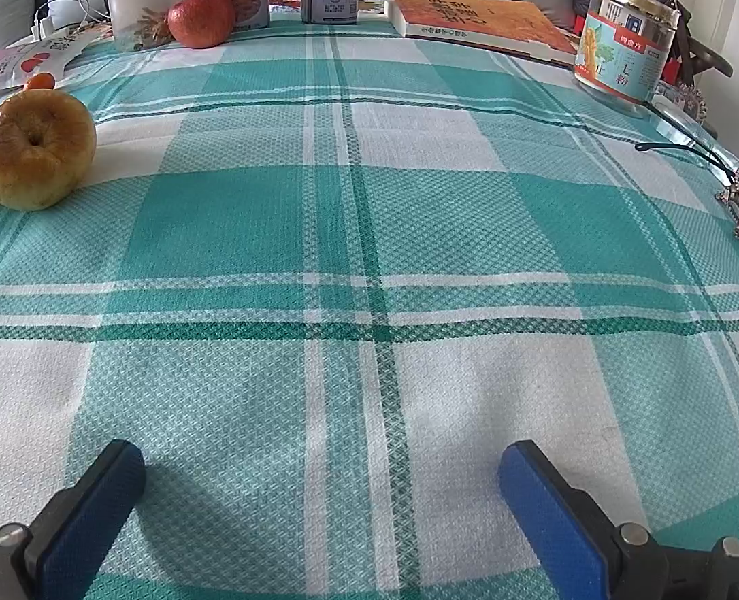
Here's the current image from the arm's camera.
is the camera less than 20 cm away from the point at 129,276 Yes
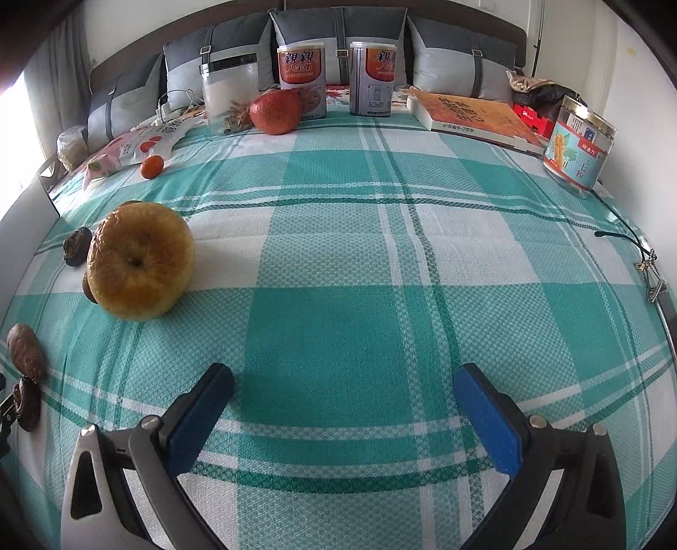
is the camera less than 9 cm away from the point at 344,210 No
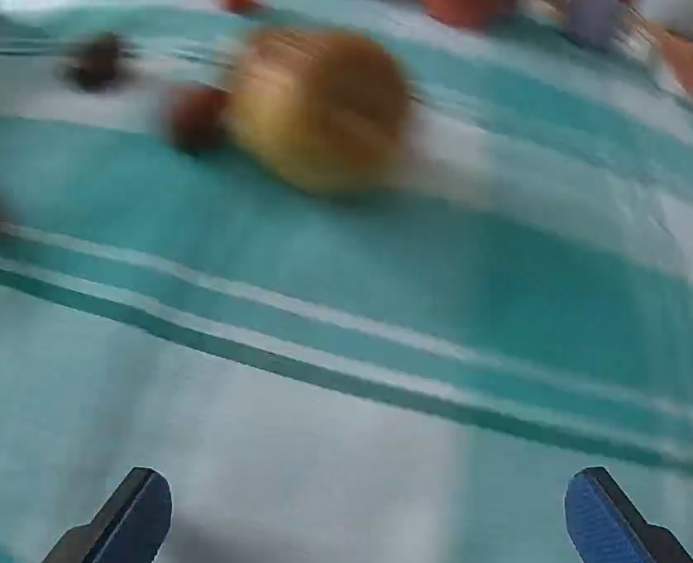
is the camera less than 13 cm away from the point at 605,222 No
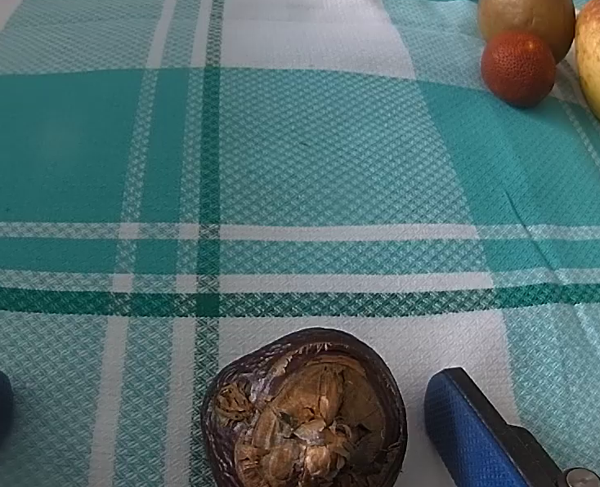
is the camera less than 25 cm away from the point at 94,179 Yes
